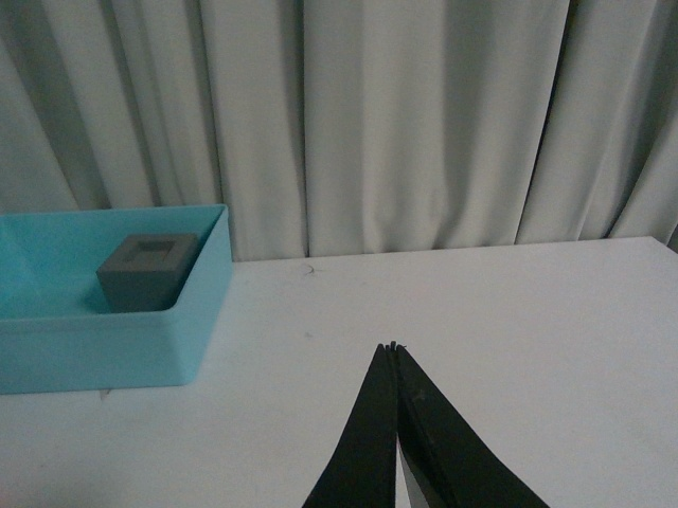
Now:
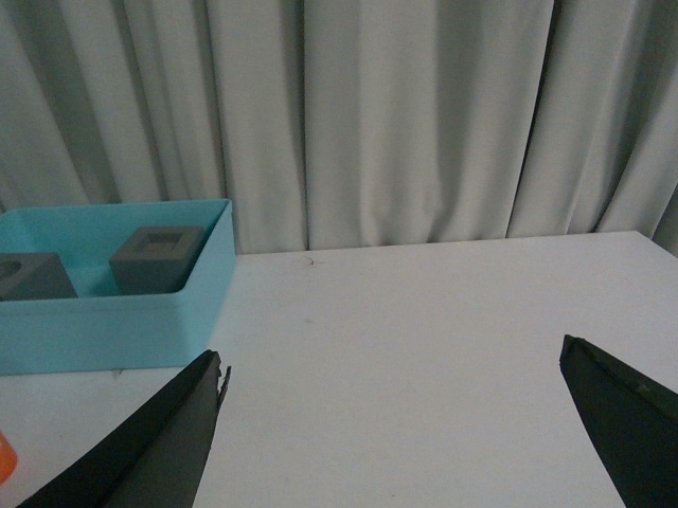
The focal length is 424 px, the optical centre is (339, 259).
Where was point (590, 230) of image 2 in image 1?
[603, 235]
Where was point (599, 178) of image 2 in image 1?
[613, 181]
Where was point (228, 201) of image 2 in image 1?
[224, 207]
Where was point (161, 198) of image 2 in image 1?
[153, 202]
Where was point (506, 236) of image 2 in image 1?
[516, 242]
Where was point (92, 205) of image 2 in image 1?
[81, 211]
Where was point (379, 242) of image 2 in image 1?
[383, 249]
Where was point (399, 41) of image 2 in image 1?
[405, 38]
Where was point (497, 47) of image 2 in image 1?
[509, 43]
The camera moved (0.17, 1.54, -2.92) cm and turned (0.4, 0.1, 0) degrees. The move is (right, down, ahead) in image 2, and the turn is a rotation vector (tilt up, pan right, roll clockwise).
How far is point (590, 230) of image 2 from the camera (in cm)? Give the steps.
In image 1: (603, 235)
Lens distortion: small
With the camera's turn undone = (603, 235) rotated by (-0.4, -0.1, 0) degrees = (602, 238)
Parallax in x = 602 - 590 = 12 px
Pixels from centre = 602 - 339 = 263 px
Depth = (focal length * move right - pixels from centre * move ahead) / parallax = (424 * 0.17 - 263 * (-2.92)) / 12 = (72.08 - (-767.96)) / 12 = 840.04 / 12 = 70.0 cm
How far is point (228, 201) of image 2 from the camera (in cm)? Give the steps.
In image 1: (224, 207)
Lens distortion: small
With the camera's turn undone = (224, 207) rotated by (-0.4, -0.1, 0) degrees = (223, 210)
Parallax in y = 210 - 201 = 9 px, too small to triangulate
Estimated depth ≈ 58.1 cm
